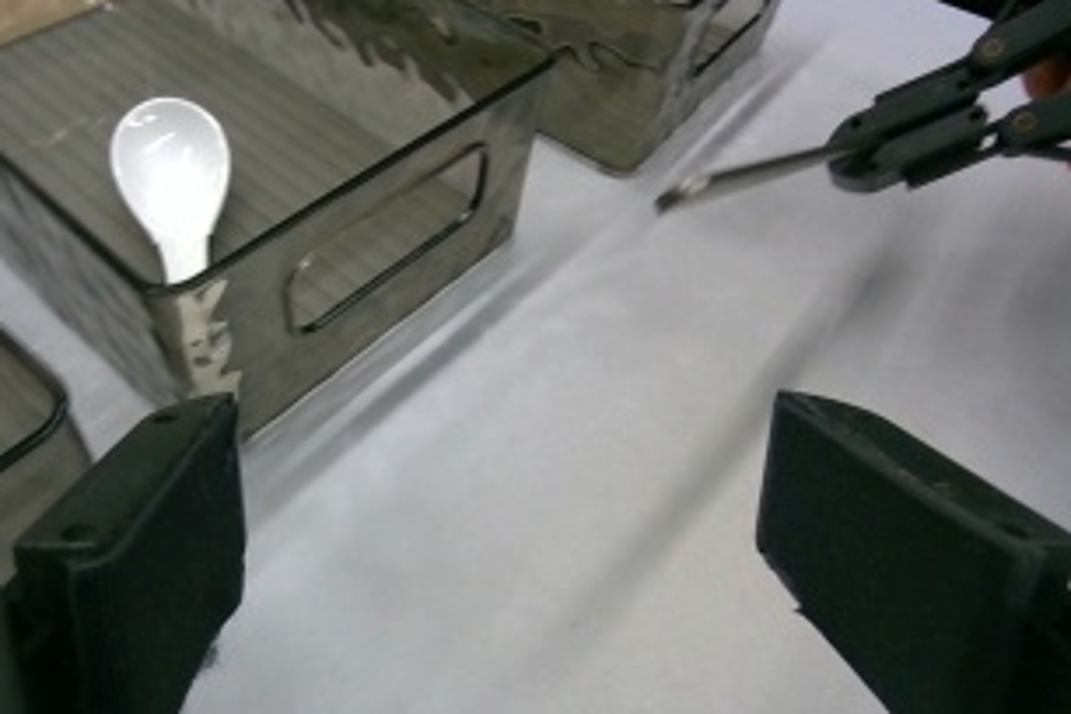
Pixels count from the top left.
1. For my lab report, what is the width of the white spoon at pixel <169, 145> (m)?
0.041 m
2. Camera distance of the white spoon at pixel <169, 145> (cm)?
28.6 cm
